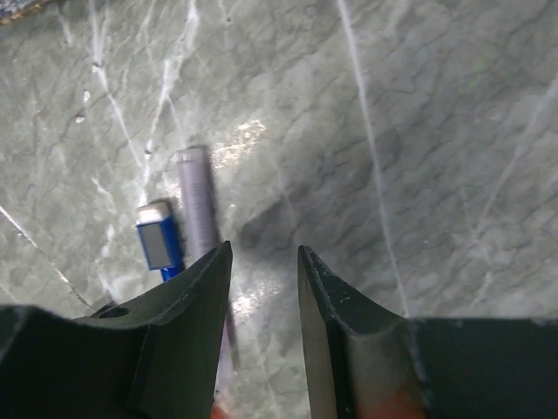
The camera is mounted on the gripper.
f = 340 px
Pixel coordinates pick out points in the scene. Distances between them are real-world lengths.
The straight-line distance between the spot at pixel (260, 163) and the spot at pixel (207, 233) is 4.2 centimetres.
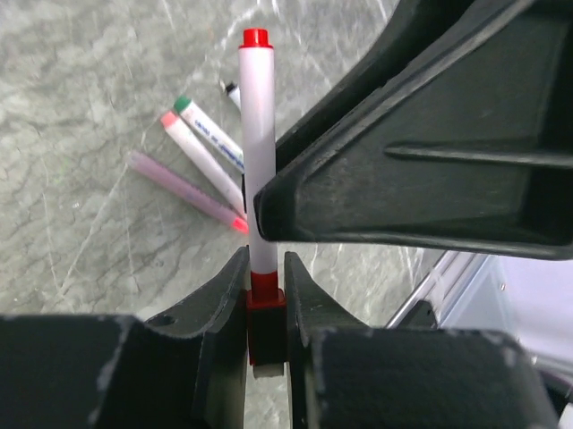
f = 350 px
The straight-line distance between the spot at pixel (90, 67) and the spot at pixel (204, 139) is 7.9 centimetres.
